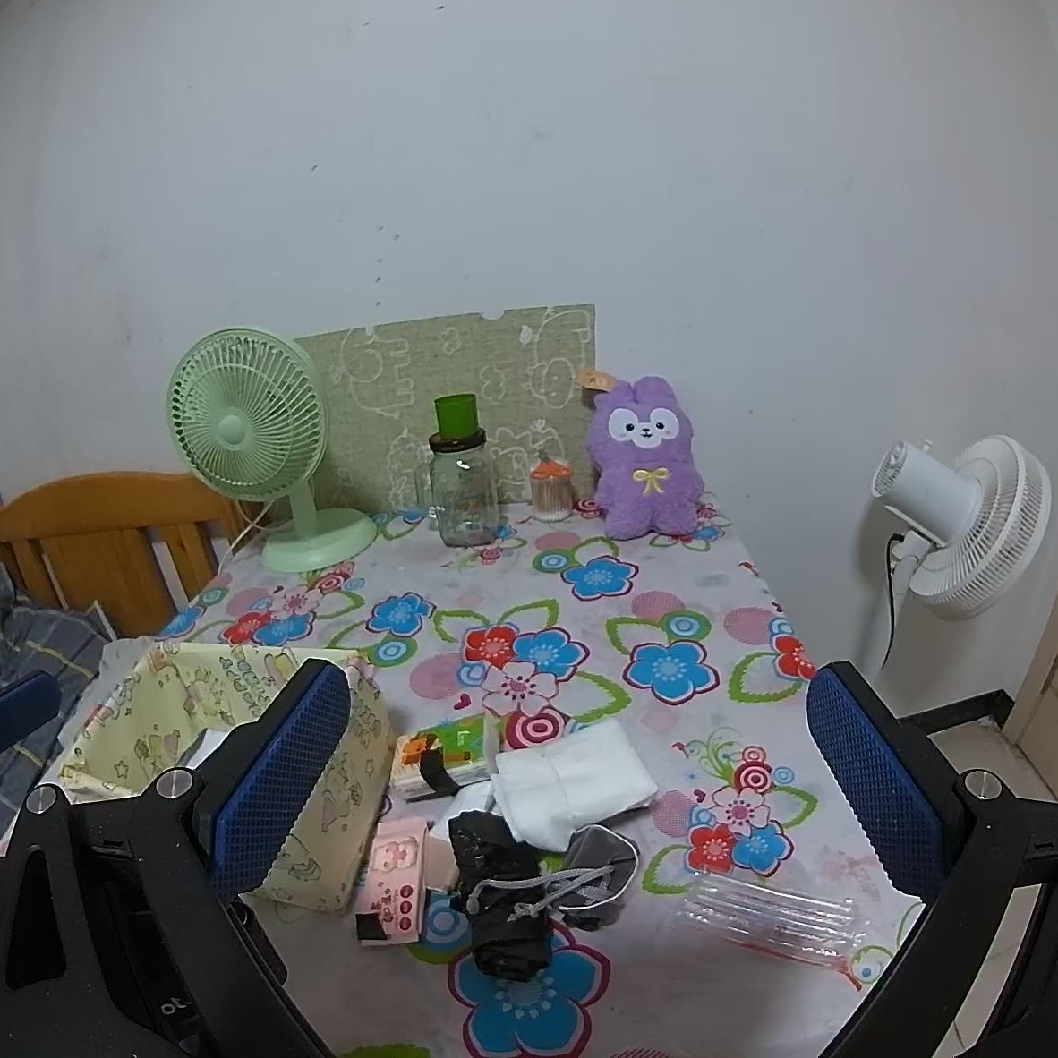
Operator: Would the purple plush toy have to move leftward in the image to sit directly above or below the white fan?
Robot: No
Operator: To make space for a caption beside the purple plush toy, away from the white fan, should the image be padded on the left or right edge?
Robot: Left
